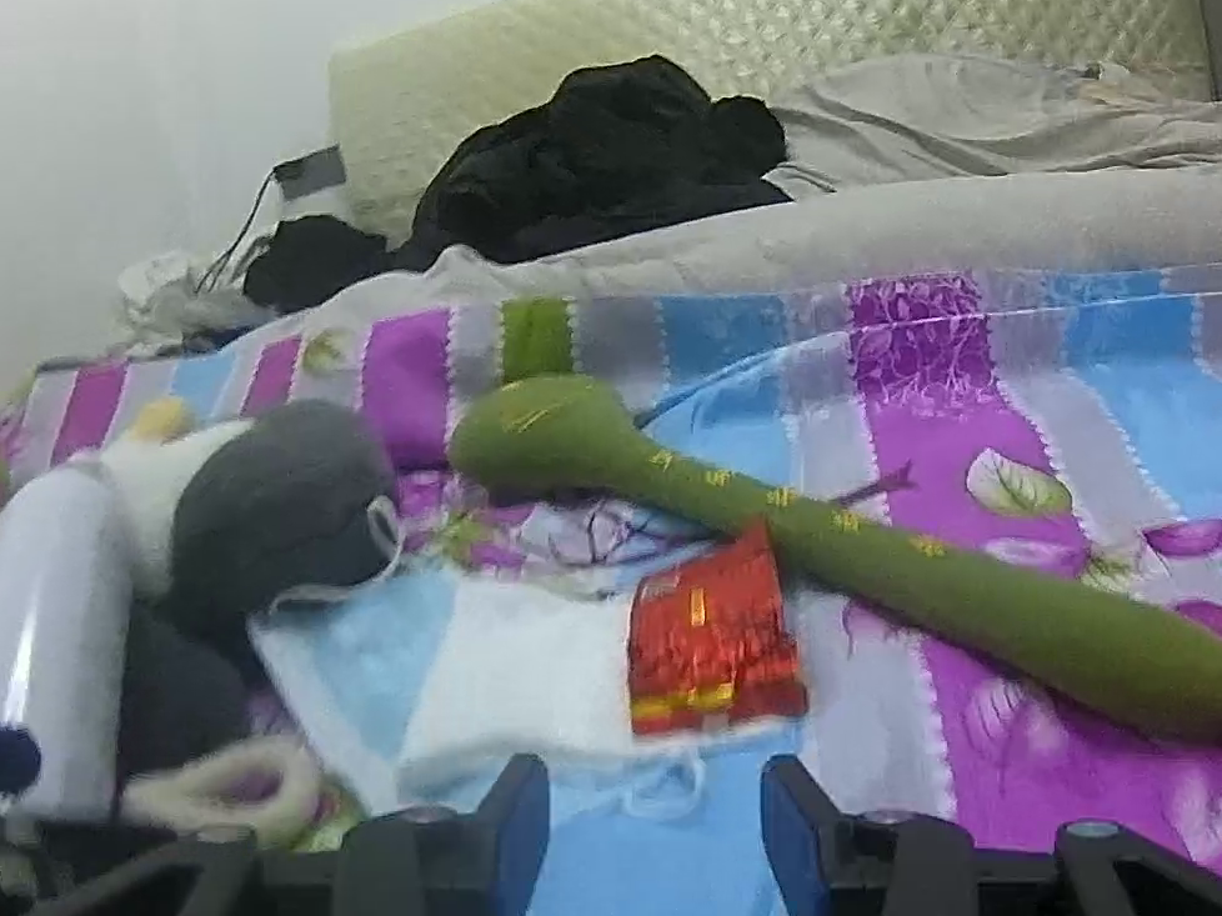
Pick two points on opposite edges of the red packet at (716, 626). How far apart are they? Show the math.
Actual size ≈ 5.7 cm
Endpoints: (629, 639), (782, 617)
Size in the image = sqrt((782 - 629)^2 + (639 - 617)^2) = 155 px
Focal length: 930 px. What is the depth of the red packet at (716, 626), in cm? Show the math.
Distance from the camera = focal length * actual size / size in the image = 930 * 5.7 / 155 = 34.2 cm
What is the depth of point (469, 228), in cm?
96.9
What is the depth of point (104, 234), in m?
1.644
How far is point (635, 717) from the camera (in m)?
0.299
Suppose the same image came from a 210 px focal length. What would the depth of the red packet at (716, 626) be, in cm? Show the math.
Distance from the camera = focal length * actual size / size in the image = 210 * 5.7 / 155 = 7.7 cm
